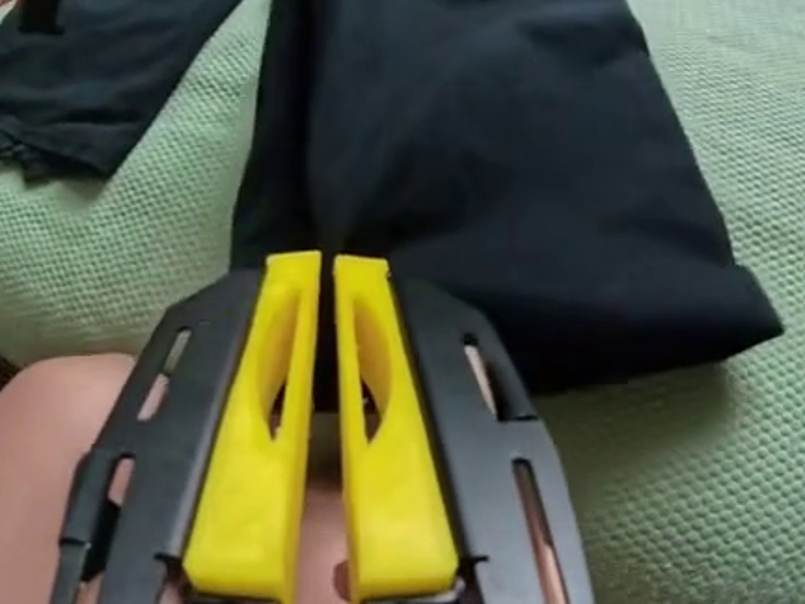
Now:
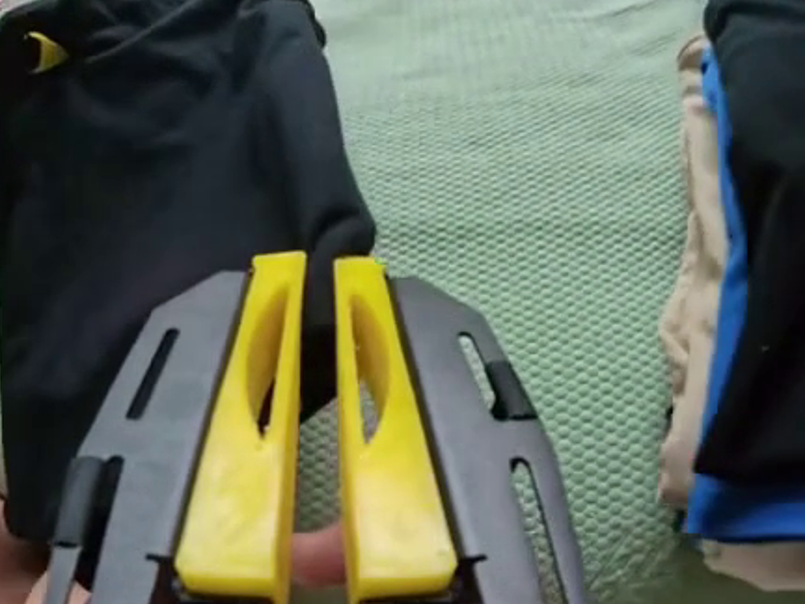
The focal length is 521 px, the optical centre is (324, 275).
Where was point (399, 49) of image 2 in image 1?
[701, 4]
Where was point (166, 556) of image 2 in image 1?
on the gripper
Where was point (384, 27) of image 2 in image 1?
out of view
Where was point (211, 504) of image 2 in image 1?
moved
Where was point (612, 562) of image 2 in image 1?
out of view
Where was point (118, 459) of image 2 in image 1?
on the gripper
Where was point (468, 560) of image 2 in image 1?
on the gripper
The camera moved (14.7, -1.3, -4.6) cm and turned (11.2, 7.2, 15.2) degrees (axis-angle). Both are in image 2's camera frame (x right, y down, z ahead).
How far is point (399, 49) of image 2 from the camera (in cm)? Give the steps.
Match in image 1: (701, 4)
Lens distortion: too large to triangulate
Estimated depth ≈ 48.6 cm
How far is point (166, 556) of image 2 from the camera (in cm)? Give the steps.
Match in image 1: it moves with the camera, so can't triangulate
Estimated depth ≈ 6.0 cm
